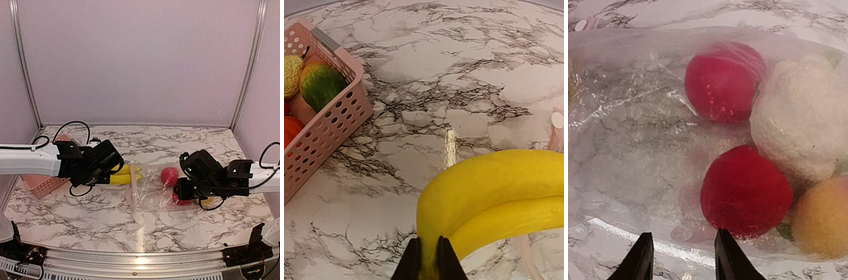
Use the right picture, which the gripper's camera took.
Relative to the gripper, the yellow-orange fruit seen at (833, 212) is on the right.
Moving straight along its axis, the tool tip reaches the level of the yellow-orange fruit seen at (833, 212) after 0.014 meters.
